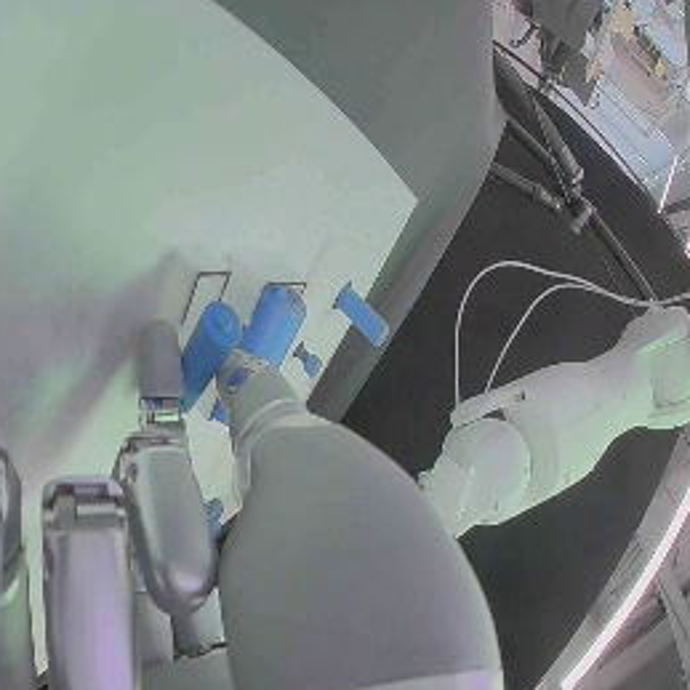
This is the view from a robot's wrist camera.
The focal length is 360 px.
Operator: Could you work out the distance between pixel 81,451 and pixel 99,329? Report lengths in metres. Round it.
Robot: Straight line: 0.05m.
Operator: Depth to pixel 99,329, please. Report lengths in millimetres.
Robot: Pixel 99,329 sits about 95mm away.
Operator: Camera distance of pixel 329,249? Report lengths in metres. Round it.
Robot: Maybe 0.22m.
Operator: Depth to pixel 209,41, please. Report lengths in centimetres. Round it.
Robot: 8cm or so.
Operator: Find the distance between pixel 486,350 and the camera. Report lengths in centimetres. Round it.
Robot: Somewhere near 73cm.
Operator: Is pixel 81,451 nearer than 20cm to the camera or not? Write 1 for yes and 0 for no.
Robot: 1
